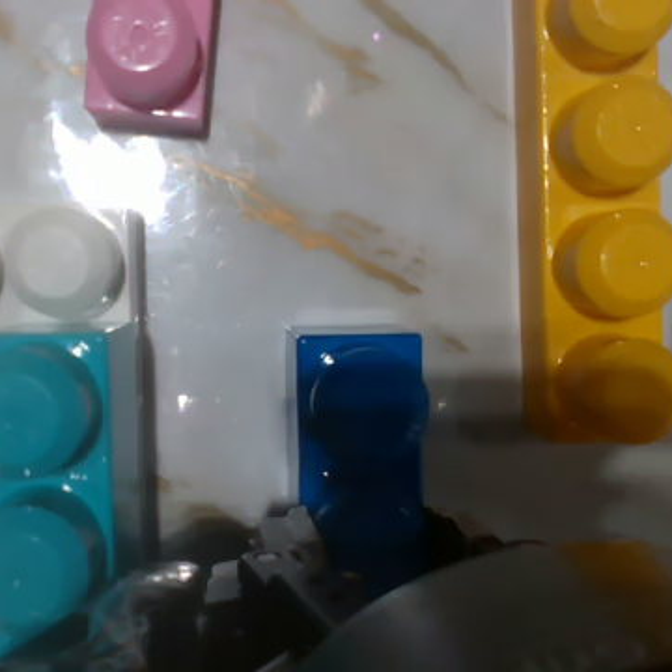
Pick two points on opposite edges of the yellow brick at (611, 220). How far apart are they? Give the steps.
Actual size ~ 3.8 cm
Endpoints: (520, 222), (664, 219)
Size in the image = sqrt((664 - 520)**2 + (222 - 219)**2) = 144 px
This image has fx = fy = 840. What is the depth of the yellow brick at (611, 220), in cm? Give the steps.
Distance from the camera = focal length * actual size / size in the image = 840 * 3.8 / 144 = 22.2 cm
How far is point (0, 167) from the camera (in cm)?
24.1
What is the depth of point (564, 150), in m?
0.215
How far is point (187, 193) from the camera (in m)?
0.241
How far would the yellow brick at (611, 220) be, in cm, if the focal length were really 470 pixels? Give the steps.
Distance from the camera = focal length * actual size / size in the image = 470 * 3.8 / 144 = 12.4 cm
